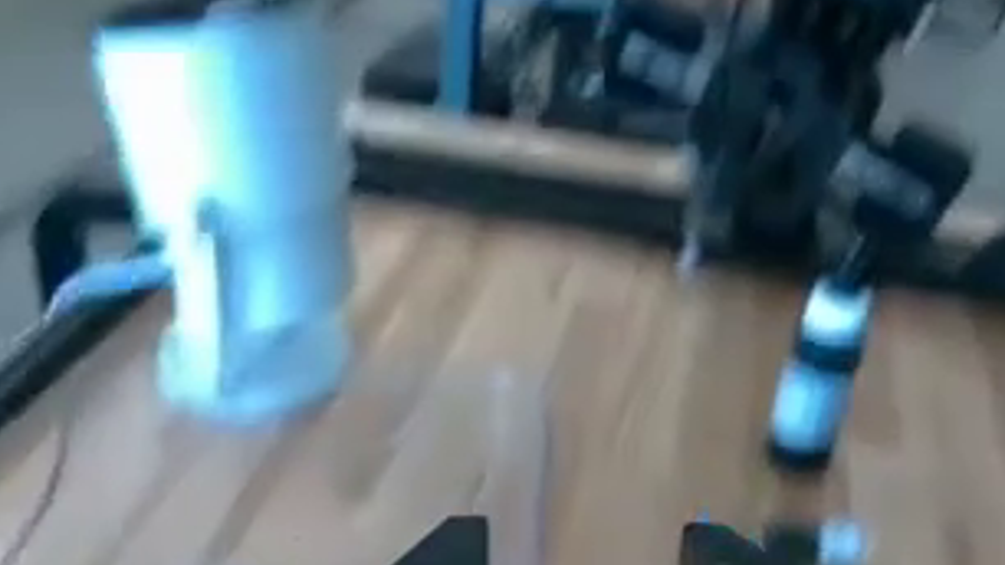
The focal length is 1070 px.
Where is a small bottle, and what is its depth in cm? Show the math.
Position in the image: (809, 408)
Edges: (794, 467), (851, 251)
Apparent size = sqrt((851 - 794)^2 + (467 - 251)^2) = 223 px
Real size ≈ 11.1 cm
Depth = focal length * real size / apparent size = 1070 * 11.1 / 223 = 53.3 cm
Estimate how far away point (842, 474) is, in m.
0.548
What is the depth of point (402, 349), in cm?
61.6
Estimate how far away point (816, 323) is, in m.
0.506
